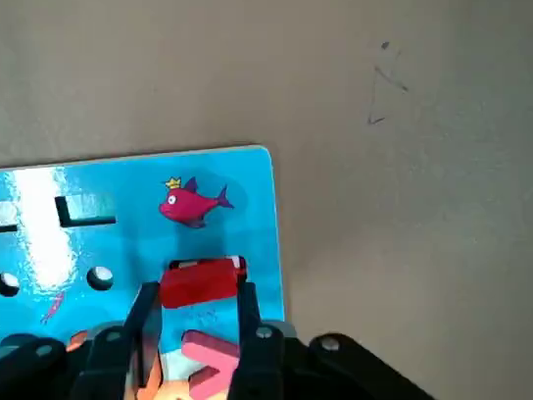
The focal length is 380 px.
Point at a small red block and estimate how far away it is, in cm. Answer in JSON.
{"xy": [199, 282], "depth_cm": 14.6}
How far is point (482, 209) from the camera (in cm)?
15.7
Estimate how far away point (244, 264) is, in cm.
16.3
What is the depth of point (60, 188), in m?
0.159
